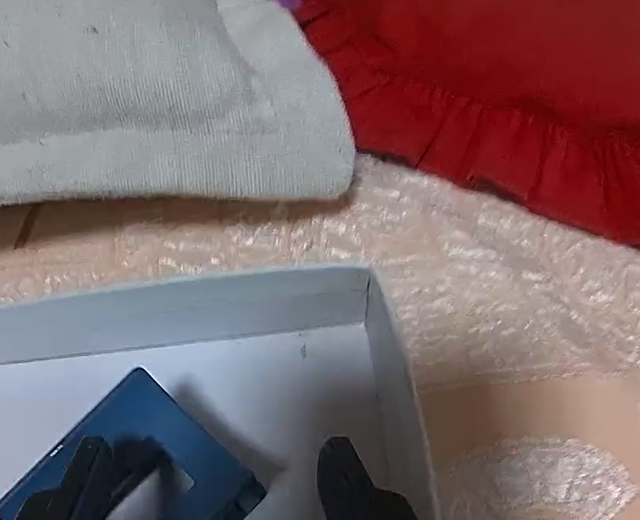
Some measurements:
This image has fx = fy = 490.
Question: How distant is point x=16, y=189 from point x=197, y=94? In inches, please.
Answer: Roughly 3.0 in.

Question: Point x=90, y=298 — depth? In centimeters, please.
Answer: Somewhere near 14.7 cm.

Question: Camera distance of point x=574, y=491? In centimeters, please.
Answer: It's roughly 13.0 cm from the lens.

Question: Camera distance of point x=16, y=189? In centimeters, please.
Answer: Looks like 15.7 cm.

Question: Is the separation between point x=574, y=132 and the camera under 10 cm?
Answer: no

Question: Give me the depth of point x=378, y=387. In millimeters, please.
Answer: Looks like 154 mm.

